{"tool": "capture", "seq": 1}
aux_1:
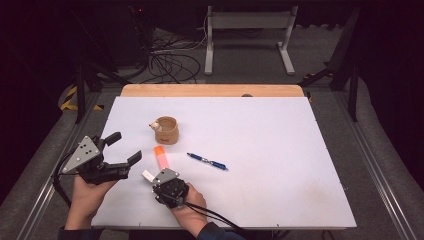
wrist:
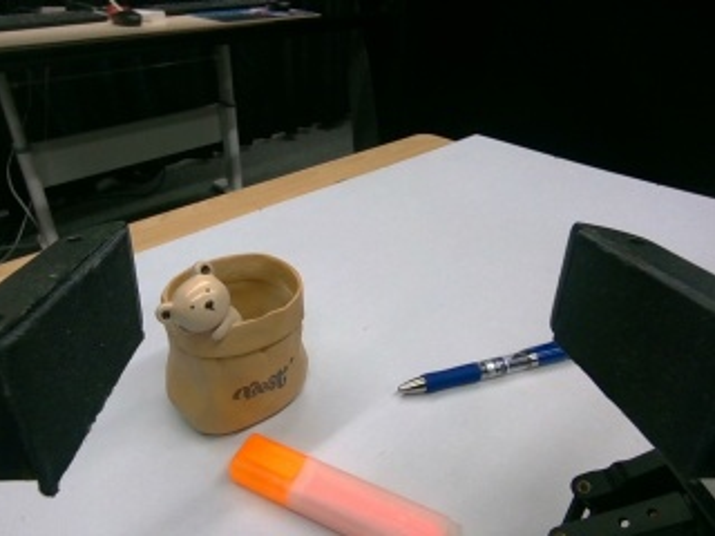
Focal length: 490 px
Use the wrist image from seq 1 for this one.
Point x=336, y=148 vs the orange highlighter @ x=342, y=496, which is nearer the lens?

the orange highlighter @ x=342, y=496

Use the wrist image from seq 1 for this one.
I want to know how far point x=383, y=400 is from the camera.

0.305 m

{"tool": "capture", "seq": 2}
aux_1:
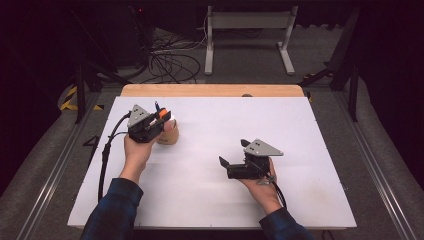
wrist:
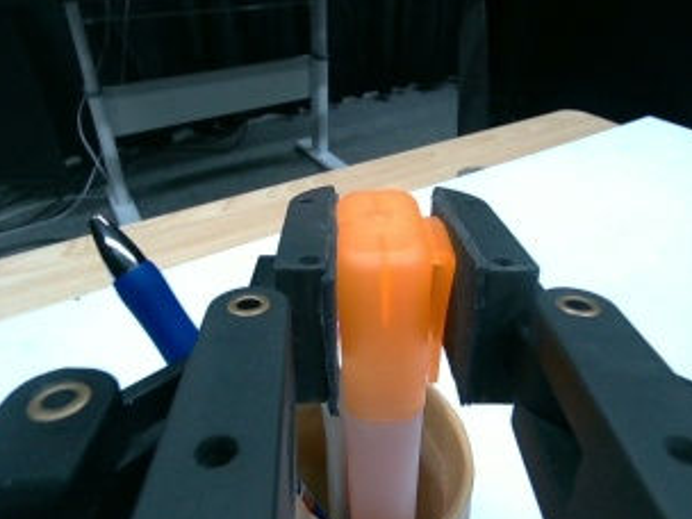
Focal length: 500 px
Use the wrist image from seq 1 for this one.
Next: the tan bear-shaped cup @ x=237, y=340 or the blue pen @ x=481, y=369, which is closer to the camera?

the tan bear-shaped cup

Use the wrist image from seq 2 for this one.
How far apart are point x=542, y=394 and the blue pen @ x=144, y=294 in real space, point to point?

0.088 m

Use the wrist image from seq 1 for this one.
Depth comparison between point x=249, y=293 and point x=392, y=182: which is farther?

point x=392, y=182

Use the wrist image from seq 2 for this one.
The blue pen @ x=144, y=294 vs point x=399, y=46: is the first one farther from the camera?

no

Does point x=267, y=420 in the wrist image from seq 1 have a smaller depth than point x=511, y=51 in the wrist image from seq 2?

yes

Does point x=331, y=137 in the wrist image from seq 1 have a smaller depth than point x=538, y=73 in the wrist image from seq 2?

no

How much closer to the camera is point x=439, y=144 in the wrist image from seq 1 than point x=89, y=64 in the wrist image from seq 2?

0.598 m

